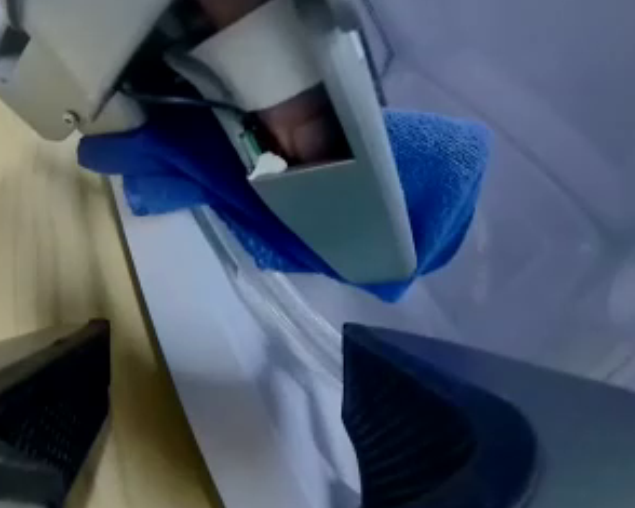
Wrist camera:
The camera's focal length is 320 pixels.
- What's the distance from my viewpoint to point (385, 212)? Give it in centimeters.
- About 10.6 cm.
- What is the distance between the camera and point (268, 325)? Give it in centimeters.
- About 12.1 cm.
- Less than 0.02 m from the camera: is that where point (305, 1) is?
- No.
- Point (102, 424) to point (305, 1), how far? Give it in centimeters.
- About 12.6 cm.
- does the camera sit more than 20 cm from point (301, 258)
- No.
